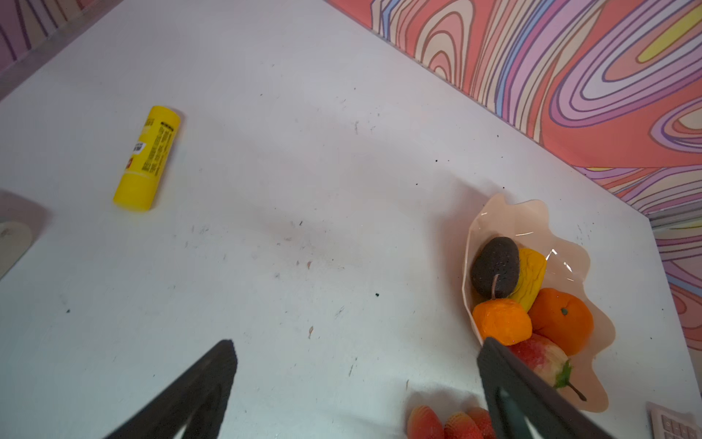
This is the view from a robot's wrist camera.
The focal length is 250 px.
Query: How far should the hand move laterally to line up with the dark avocado? Report lengths in inches. Tell me briefly.
Result: It comes to 7.1 inches to the right.
Query: To point the jaws dead-on at the yellow tube, how much should they move horizontally and vertically in the tool frame? Report lengths in inches. Tell me briefly.
Result: Roughly 7.2 inches to the left and 1.3 inches up.
Query: Which direction, left or right, aligns the end effector with the yellow fruit? Tell me briefly.
Result: That's right.
Query: From the wrist camera, does the peach-pink fruit bowl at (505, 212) show up left or right of the gripper? Tell me briefly.
Result: I'd say right.
Query: How much further along its pointing direction must the tool tip go to reach the level of the yellow tube? Report lengths in inches. Tell me briefly.
Result: About 6.4 inches along the axis.
